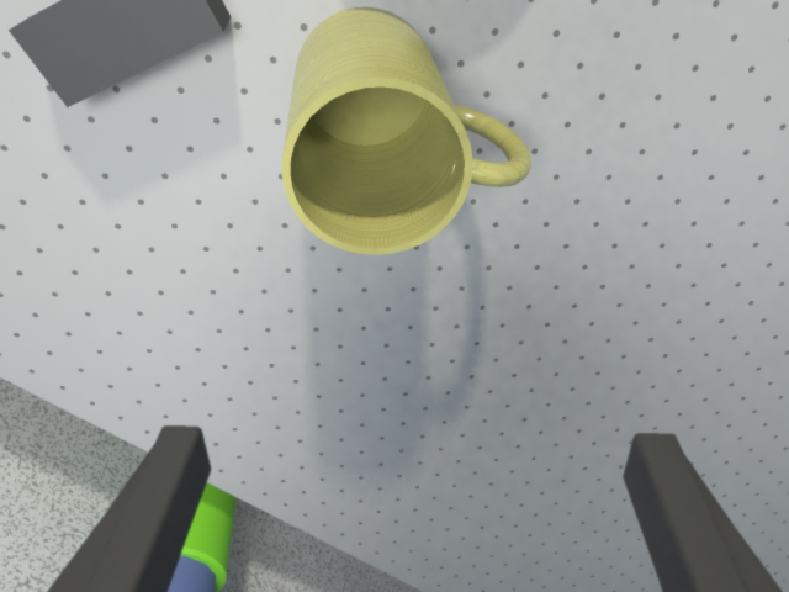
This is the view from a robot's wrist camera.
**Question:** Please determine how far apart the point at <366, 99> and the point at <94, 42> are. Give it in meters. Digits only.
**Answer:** 0.124

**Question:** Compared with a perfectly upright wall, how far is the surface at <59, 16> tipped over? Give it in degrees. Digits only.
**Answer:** 90

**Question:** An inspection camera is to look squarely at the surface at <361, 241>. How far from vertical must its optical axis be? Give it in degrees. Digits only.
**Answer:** 89

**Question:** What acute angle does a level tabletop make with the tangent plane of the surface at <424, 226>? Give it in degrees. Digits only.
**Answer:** 89

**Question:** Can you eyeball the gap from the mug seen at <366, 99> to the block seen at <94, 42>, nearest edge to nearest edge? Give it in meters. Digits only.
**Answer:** 0.034

